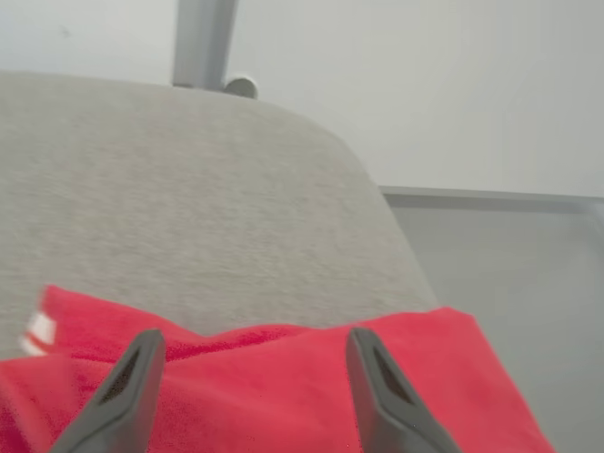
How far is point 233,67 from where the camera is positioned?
1.792 ft

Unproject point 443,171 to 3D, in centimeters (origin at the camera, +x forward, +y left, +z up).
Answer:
(83.5, -24.5, 9.4)

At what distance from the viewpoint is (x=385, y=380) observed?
8.9cm

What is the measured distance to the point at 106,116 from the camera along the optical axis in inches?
11.86

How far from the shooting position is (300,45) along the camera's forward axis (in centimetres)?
55.6

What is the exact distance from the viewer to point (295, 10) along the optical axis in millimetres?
521

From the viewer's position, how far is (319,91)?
62.0 centimetres

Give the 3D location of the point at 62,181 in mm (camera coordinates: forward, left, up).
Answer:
(247, 138, 26)

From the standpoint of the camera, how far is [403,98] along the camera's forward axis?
2.229ft

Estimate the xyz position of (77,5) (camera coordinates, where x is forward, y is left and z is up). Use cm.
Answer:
(40.0, 20.4, 20.2)

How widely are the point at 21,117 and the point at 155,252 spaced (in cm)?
14.3

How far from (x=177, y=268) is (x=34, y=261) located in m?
0.069

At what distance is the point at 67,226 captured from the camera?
224 millimetres

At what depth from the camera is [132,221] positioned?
0.790 feet
